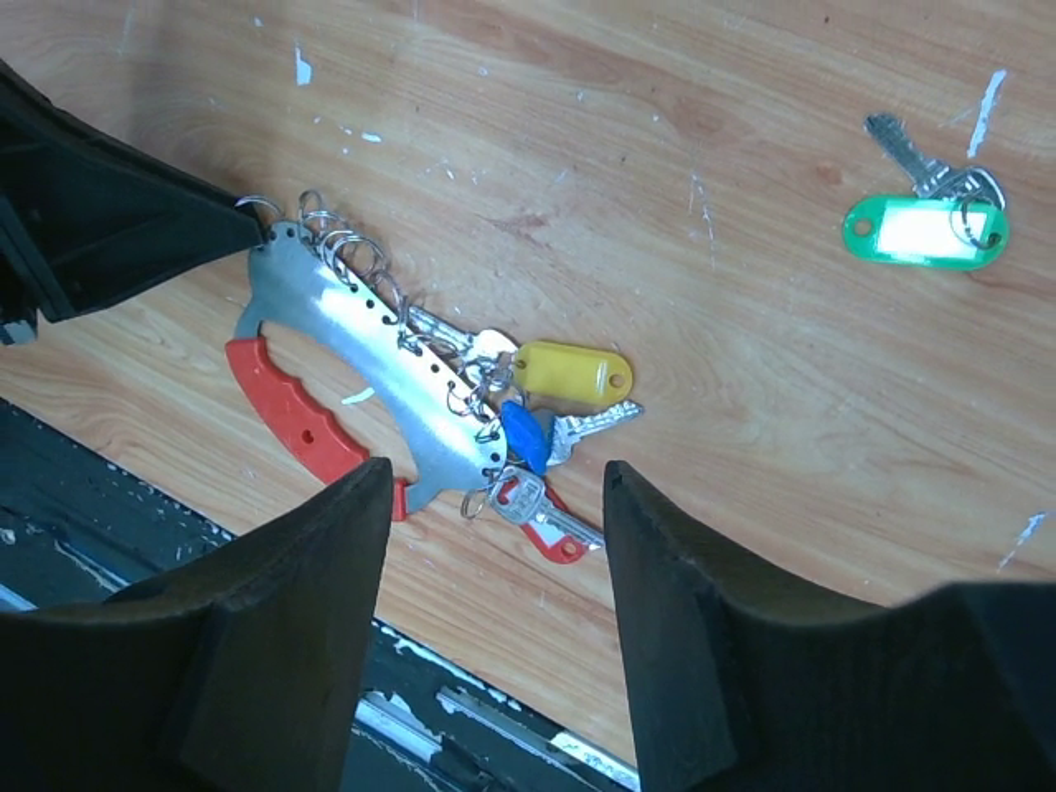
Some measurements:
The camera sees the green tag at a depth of 22 centimetres.
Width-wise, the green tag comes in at 2 centimetres.
